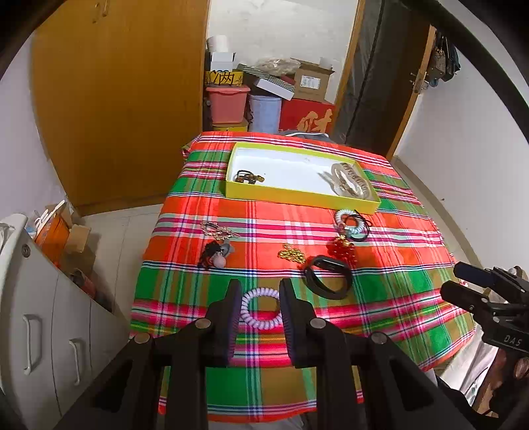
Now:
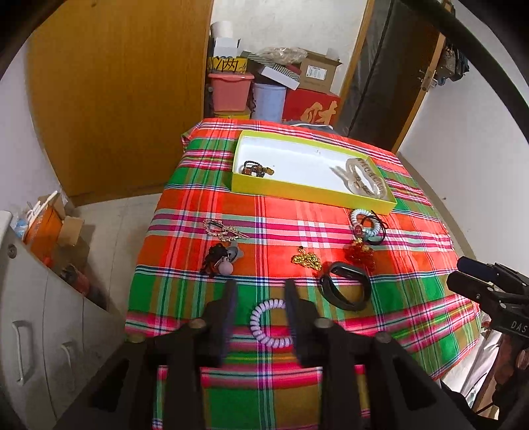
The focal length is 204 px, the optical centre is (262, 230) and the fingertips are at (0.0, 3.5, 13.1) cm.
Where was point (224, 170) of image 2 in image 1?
[220, 179]
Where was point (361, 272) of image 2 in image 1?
[343, 265]
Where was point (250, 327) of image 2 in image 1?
[239, 311]
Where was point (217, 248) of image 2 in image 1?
[212, 245]
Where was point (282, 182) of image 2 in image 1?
[271, 188]
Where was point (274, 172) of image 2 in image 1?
[265, 179]
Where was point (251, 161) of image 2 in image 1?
[243, 170]
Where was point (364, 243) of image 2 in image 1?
[346, 239]
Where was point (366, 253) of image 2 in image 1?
[347, 248]
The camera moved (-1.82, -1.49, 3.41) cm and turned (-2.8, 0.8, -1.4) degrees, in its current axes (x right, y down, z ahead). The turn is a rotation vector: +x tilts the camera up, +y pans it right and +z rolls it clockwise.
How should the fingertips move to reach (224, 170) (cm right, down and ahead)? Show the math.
Match in image 1: (220, 179)
Lens distortion: small
Without the rotation = (220, 179) rotated by (2.8, -0.8, 1.4) degrees = (218, 167)
Parallax in x = 218 - 224 = -6 px, too small to triangulate
Depth by eye ≈ 32.3 cm
Right of the camera ≈ -6.3 cm
Down from the camera ≈ -10.0 cm
From the fingertips = (right, down, depth) - fingertips = (-6.3, -10.0, 32.3) - (0.0, 3.5, 13.1) = (-6.3, -13.5, 19.2) cm
Is that point where the fingertips would close? no
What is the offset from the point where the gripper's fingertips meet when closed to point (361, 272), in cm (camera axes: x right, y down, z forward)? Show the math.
Match in image 1: (343, 265)
Lens distortion: too large to triangulate
Depth by eye ≈ 22.3 cm
Right of the camera ≈ 12.0 cm
Down from the camera ≈ 5.1 cm
From the fingertips = (right, down, depth) - fingertips = (12.0, 5.1, 22.3) - (0.0, 3.5, 13.1) = (12.0, 1.6, 9.2) cm
Is that point where the fingertips would close? no
